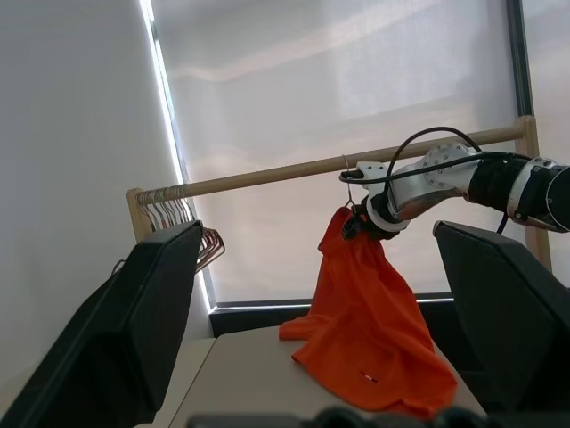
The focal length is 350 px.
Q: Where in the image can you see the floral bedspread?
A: I don't see the floral bedspread anywhere in the frame.
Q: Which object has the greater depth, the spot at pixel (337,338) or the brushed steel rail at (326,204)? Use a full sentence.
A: The camera can't see the brushed steel rail from here.
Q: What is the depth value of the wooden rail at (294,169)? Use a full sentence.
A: The distance from the camera to the wooden rail at (294,169) is 71.7 cm.
